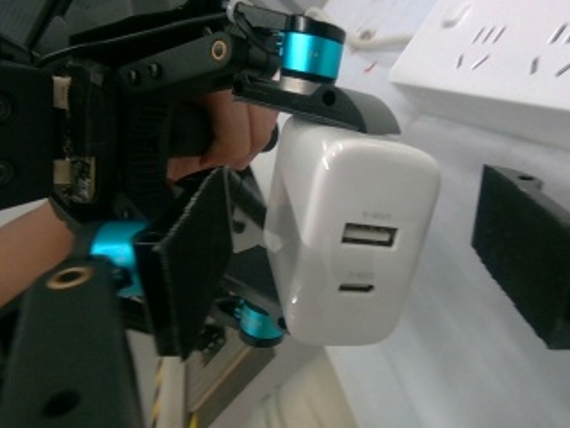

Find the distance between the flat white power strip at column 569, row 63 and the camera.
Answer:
12.6 cm
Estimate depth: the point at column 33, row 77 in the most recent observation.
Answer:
12.7 cm
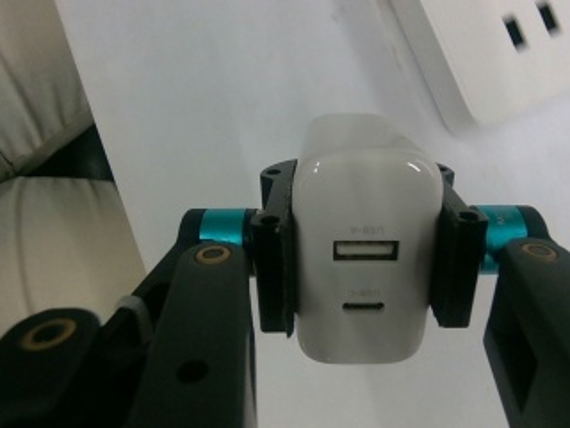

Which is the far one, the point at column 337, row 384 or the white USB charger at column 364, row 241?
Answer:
the point at column 337, row 384
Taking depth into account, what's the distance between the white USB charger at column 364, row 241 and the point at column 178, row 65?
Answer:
13.9 cm
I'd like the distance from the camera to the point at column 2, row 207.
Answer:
34.3 cm
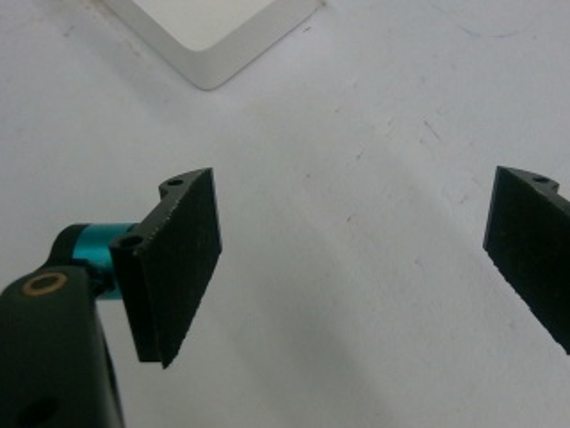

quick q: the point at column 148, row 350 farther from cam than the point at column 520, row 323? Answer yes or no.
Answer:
no
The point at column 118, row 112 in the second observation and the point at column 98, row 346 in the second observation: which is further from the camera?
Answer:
the point at column 118, row 112 in the second observation
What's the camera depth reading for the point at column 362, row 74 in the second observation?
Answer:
17.6 cm
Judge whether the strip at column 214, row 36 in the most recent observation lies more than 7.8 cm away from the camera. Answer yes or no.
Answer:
yes
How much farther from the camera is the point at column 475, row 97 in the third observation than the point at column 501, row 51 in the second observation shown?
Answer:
6.5 cm
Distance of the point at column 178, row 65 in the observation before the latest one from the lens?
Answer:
18.4 cm
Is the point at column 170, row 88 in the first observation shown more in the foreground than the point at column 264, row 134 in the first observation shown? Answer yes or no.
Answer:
yes
